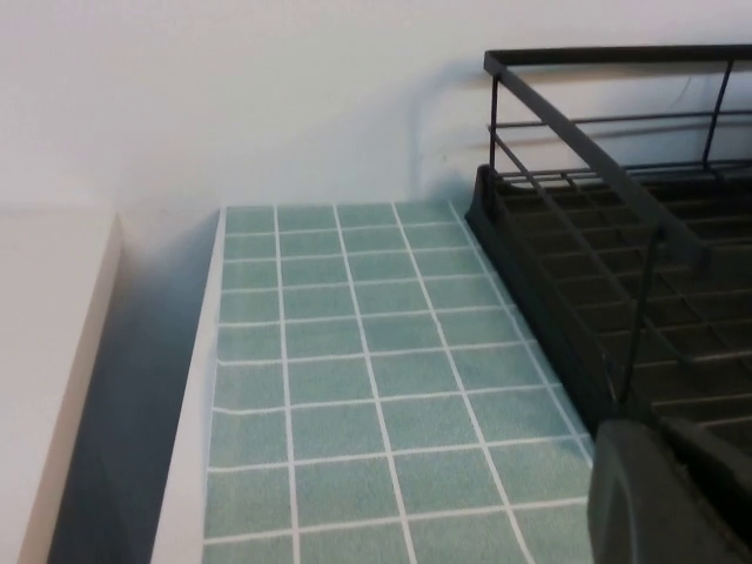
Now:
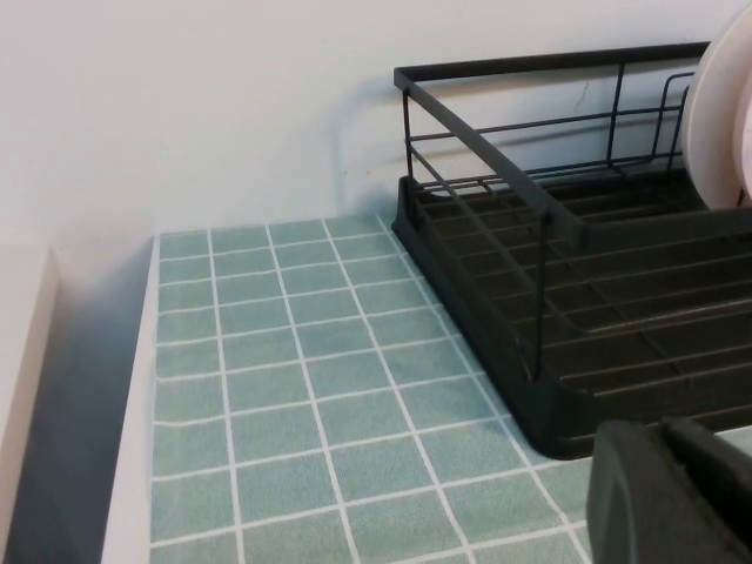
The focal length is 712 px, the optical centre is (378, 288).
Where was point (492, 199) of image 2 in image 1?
[577, 195]
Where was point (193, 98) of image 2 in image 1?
[271, 69]
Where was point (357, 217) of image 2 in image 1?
[429, 204]
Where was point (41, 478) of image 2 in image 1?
[93, 441]
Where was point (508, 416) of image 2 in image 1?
[586, 436]
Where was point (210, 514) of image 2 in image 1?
[266, 513]
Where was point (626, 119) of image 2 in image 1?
[729, 119]
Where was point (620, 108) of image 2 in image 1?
[724, 108]
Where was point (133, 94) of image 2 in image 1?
[211, 62]
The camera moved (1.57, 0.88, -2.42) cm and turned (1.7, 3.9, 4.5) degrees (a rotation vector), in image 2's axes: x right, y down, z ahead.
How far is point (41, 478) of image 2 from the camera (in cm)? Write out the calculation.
Match in image 1: (93, 441)
Lens distortion: small
Without the rotation = (93, 441) rotated by (-1.7, -3.9, -4.5) degrees = (47, 493)
Parallax in y = 493 - 478 = 15 px
Pixels from centre = 493 - 288 = 205 px
Depth = (focal length * move down - pixels from centre * move ahead) / parallax = (712 * 0.88 - 205 * (-2.42)) / 15 = (626.56 - (-496.1)) / 15 = 1122.66 / 15 = 74.8 cm
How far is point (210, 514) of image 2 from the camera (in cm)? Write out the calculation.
Match in image 1: (266, 513)
Lens distortion: small
Without the rotation = (266, 513) rotated by (-1.7, -3.9, -4.5) degrees = (234, 550)
Parallax in y = 550 - 514 = 36 px
Pixels from centre = 550 - 288 = 262 px
Depth = (focal length * move down - pixels from centre * move ahead) / parallax = (712 * 0.88 - 262 * (-2.42)) / 36 = (626.56 - (-634.04)) / 36 = 1260.6 / 36 = 35.0 cm
